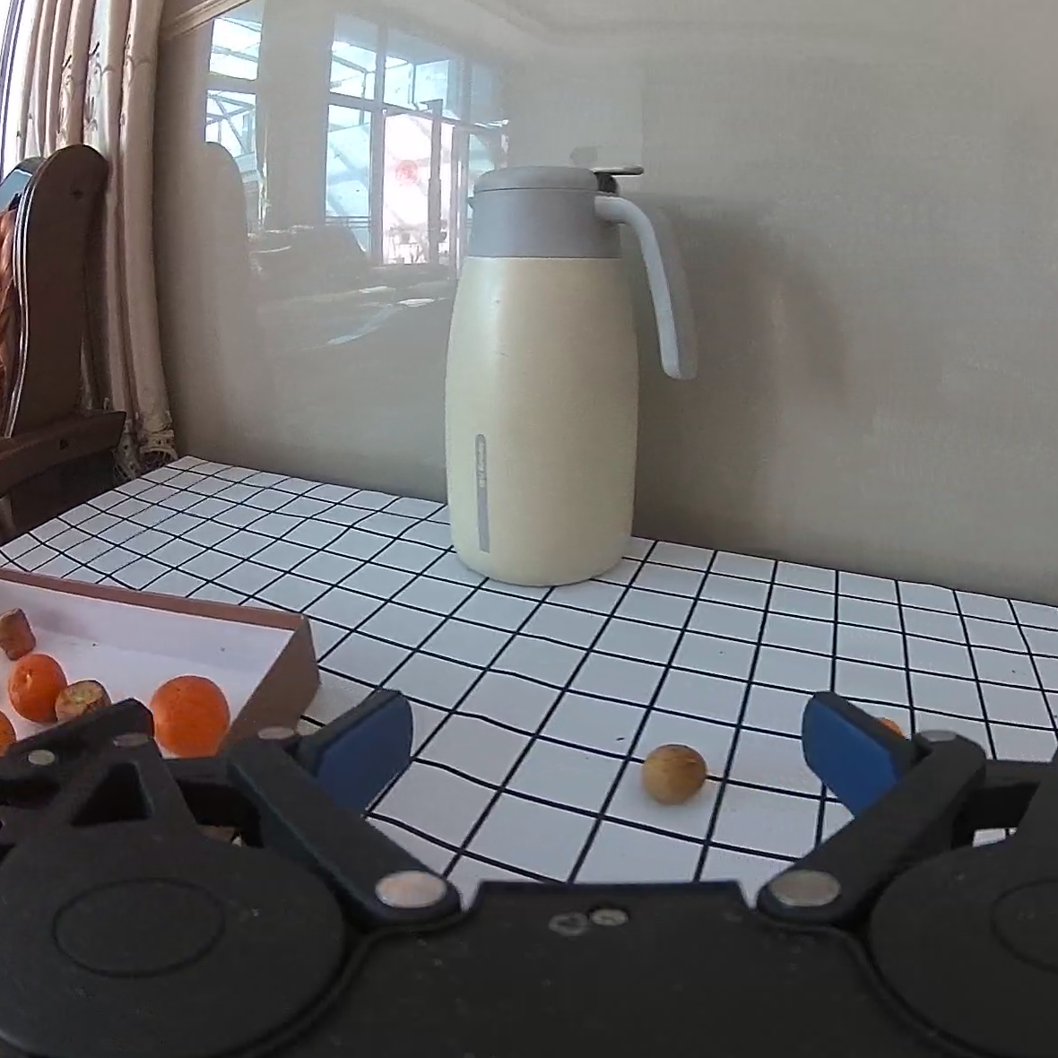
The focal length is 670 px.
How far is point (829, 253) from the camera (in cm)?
43.0
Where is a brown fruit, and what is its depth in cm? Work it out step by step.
Position in the image: (673, 771)
Edges: (650, 795), (695, 750)
Apparent size = sqrt((695 - 650)^2 + (795 - 750)^2) = 64 px
True size ≈ 2.7 cm
Depth = focal length * true size / apparent size = 670 * 2.7 / 64 = 28.3 cm
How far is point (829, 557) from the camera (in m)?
0.513
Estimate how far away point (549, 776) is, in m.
0.296
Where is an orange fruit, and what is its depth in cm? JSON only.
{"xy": [190, 706], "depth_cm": 26.3}
